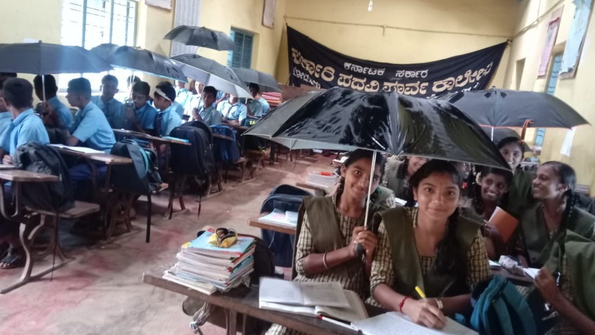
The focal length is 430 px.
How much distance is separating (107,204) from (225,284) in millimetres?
2607

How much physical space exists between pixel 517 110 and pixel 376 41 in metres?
8.81

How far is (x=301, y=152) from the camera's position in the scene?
10391mm

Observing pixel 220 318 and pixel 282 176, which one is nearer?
pixel 220 318

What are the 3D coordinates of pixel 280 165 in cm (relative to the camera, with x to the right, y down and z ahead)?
(-35, -3, 859)

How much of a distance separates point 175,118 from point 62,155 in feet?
5.52

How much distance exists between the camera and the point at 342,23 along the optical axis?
1130cm

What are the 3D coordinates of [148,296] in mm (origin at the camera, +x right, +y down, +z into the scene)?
(-1010, 871, 2910)

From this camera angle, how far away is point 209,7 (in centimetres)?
805

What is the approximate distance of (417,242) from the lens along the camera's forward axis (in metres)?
1.73

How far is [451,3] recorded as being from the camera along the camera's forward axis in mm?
10711

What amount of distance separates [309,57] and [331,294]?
10.4 meters

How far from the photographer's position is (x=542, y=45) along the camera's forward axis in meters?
6.49

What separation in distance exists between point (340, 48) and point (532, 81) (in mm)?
5478

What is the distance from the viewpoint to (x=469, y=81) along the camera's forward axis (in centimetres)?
1061

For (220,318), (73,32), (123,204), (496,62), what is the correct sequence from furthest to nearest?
(496,62) > (73,32) > (123,204) > (220,318)

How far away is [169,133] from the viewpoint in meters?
4.95

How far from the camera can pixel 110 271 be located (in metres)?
3.19

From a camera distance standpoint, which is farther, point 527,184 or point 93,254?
point 93,254

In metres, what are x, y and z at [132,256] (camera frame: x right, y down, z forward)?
(-1.35, 0.72, 3.50)

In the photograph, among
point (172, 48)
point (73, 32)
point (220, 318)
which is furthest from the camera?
point (172, 48)

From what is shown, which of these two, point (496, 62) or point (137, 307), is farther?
point (496, 62)

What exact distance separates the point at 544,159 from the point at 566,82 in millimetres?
965
